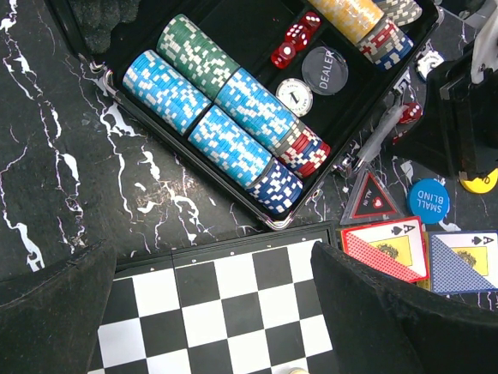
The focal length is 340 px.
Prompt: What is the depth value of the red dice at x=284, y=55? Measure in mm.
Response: Close to 319 millimetres.

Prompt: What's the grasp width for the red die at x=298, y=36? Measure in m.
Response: Best guess: 0.02 metres.

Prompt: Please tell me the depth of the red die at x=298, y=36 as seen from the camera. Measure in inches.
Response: Maybe 13 inches.

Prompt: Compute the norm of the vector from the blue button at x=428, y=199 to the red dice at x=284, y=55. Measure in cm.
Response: Best guess: 22 centimetres.

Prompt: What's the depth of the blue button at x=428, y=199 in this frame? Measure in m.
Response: About 0.36 metres from the camera.

